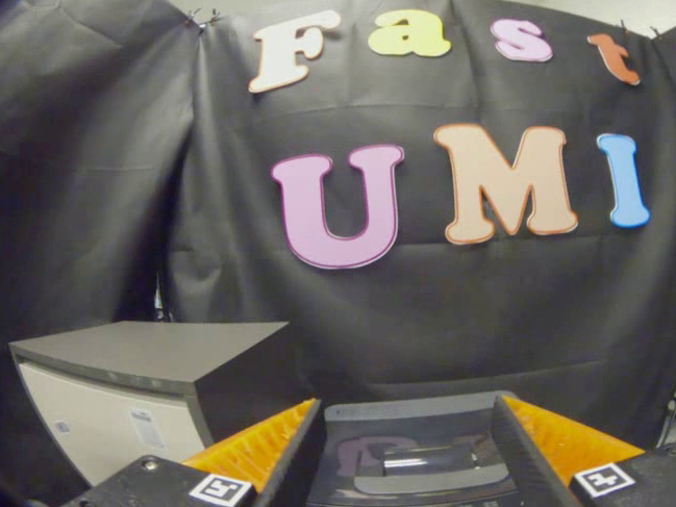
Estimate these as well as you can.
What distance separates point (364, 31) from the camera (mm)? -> Point (364, 31) is at a depth of 702 mm.
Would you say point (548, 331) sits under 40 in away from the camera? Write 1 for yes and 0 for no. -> 1
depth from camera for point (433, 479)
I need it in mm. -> Point (433, 479) has a depth from the camera of 301 mm.
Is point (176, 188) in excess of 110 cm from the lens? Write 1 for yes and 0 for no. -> 0
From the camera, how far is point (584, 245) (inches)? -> From the viewpoint of this photo, point (584, 245) is 22.8 in away.
